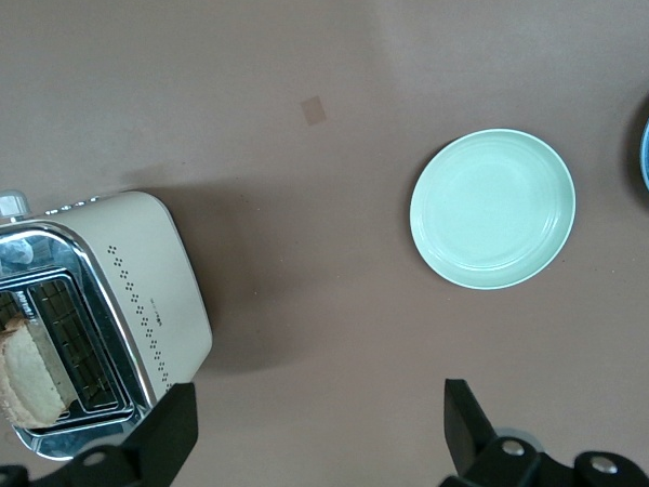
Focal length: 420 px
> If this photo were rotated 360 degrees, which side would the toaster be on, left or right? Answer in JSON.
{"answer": "left"}
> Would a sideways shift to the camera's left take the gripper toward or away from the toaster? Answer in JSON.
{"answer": "toward"}
